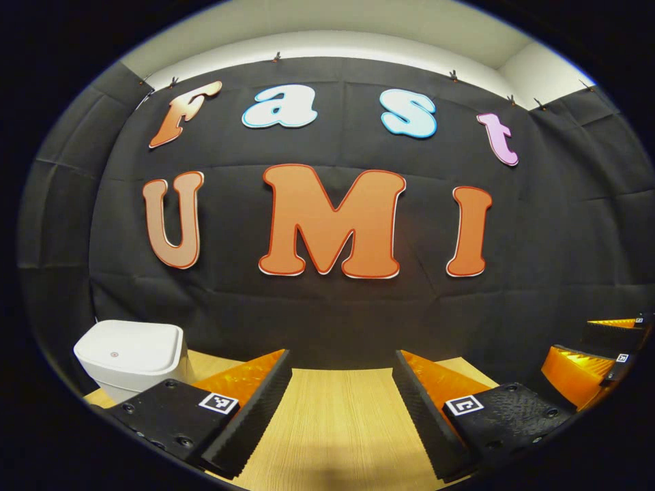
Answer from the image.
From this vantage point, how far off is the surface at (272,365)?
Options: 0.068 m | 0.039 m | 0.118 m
0.118 m
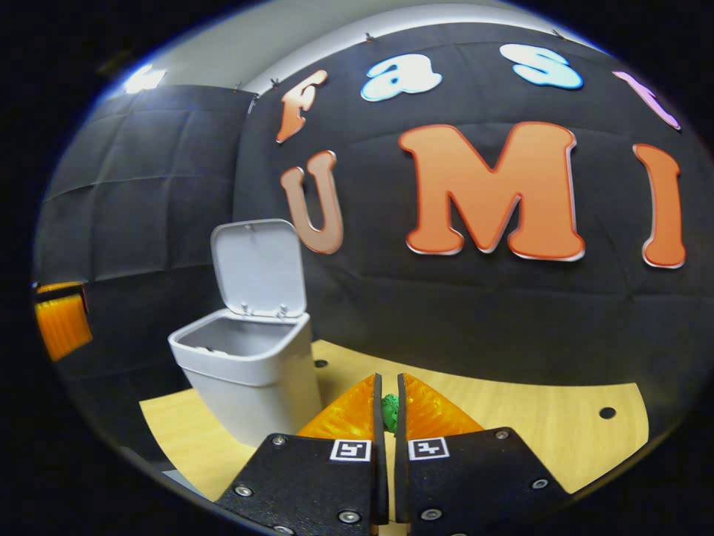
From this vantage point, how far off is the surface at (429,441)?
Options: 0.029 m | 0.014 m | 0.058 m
0.058 m
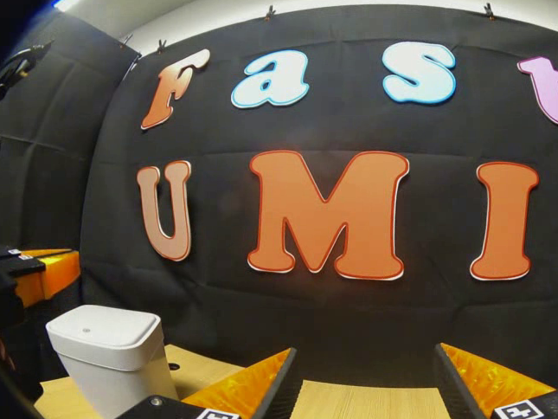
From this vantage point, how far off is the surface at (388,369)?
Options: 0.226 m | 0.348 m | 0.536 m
0.536 m
